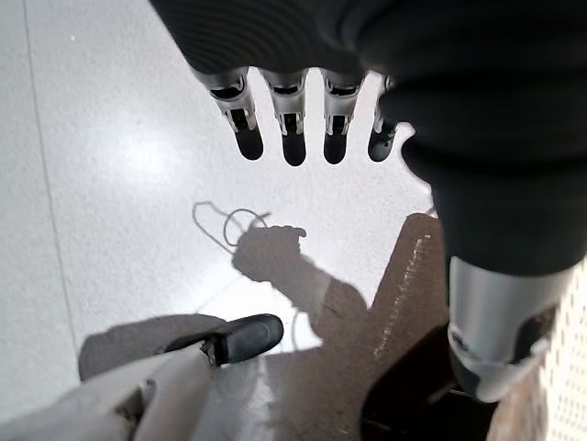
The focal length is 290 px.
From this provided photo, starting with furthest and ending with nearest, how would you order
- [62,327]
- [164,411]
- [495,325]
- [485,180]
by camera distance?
[62,327] > [164,411] > [495,325] > [485,180]

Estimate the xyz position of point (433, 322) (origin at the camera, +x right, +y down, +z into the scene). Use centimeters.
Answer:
(25.1, 16.0, 54.3)

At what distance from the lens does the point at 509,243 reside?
63 millimetres

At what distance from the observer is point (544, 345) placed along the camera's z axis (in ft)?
0.26

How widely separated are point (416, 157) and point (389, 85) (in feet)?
0.07

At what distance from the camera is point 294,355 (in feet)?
1.65

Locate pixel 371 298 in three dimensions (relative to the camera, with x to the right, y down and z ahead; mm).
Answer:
(133, 113, 532)

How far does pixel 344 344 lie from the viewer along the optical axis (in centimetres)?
51.4

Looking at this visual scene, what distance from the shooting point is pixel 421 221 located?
0.58m

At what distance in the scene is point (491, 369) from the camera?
8.9 centimetres

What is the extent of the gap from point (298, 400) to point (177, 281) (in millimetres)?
287

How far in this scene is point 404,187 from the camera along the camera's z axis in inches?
23.11

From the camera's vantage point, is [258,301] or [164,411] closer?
[164,411]

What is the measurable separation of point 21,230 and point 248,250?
0.34 meters

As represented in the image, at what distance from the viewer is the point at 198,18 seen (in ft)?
0.23

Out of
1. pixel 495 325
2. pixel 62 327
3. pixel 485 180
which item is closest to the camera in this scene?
pixel 485 180

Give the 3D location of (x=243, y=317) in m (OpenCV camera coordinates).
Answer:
(-0.097, 0.138, 0.495)

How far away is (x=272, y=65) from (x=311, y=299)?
1.522ft

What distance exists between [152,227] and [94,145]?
0.17m

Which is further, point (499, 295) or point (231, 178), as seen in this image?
point (231, 178)

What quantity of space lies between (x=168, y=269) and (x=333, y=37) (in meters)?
0.48

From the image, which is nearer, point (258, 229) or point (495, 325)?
point (495, 325)

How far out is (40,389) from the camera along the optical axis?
0.42 m
